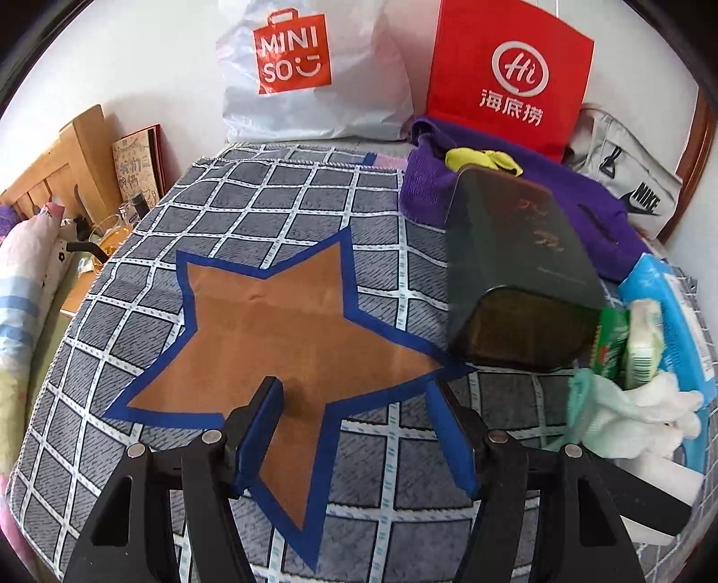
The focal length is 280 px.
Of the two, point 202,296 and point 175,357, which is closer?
point 175,357

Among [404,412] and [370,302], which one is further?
[370,302]

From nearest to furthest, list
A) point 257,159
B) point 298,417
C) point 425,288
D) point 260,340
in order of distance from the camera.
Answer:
point 298,417 → point 260,340 → point 425,288 → point 257,159

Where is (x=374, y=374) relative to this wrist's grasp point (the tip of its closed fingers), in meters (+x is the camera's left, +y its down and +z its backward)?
(-0.010, -0.004, -0.003)

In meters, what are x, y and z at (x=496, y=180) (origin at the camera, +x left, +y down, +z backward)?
(-0.091, -0.085, -0.146)

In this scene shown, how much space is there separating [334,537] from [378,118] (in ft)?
1.231

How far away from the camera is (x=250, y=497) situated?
0.310 feet

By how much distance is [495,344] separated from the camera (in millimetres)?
126

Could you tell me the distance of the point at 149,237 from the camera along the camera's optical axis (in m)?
0.180

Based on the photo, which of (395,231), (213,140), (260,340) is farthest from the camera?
(213,140)

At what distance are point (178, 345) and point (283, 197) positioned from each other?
0.151 m

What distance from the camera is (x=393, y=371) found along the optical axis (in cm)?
13.5

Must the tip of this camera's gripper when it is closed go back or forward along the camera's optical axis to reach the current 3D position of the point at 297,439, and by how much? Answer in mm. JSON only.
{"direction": "back", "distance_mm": 18}

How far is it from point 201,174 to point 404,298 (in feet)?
0.828

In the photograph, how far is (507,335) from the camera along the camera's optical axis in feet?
0.386

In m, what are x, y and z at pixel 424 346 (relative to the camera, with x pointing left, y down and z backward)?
(-0.037, 0.019, -0.144)

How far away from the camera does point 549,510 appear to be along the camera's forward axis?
50 millimetres

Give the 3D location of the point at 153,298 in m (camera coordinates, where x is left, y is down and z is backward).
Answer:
(0.133, -0.009, -0.147)

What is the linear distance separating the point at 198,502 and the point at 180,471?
0.020 m

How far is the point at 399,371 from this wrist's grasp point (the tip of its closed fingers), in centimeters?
2.3

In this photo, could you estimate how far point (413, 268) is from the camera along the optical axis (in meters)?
0.172

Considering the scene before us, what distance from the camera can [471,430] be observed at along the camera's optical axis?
3.05 inches

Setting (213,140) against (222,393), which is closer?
(222,393)

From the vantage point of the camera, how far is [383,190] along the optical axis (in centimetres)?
22.8

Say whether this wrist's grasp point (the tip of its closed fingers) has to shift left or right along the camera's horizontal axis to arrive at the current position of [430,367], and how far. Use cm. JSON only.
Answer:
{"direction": "right", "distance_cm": 3.9}

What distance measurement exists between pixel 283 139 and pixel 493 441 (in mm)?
364
